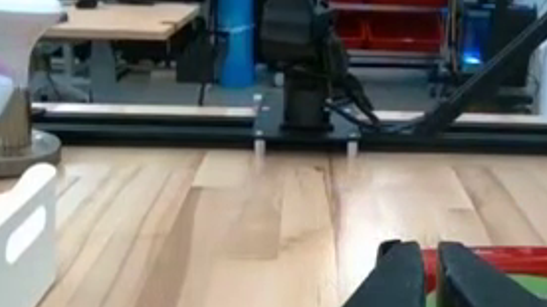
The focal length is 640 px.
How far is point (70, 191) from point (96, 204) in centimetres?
4.6

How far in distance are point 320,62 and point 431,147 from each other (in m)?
0.170

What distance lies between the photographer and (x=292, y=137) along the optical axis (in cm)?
75.2

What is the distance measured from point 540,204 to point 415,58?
3.659m

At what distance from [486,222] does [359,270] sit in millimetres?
154

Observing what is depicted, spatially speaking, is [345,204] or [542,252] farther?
[345,204]

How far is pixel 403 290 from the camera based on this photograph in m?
0.083

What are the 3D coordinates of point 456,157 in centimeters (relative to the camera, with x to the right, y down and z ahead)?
(21.7, 0.5, 73.6)

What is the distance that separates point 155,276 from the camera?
1.609 ft

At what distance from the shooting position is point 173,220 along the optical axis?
582 millimetres

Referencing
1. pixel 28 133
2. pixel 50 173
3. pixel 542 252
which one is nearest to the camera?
pixel 542 252

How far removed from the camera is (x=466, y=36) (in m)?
3.713

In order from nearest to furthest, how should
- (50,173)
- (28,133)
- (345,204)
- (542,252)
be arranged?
(542,252) → (50,173) → (345,204) → (28,133)

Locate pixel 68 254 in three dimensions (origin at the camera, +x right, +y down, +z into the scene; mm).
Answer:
(-156, 79, 526)

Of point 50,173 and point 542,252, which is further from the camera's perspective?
point 50,173

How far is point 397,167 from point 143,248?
0.303m

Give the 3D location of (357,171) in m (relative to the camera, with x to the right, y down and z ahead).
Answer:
(0.093, 0.019, 0.693)

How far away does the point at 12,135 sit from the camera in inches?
27.40

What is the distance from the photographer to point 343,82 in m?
0.745

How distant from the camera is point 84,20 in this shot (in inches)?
84.00

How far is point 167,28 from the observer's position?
2060 millimetres

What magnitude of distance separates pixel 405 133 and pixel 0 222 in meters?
0.490
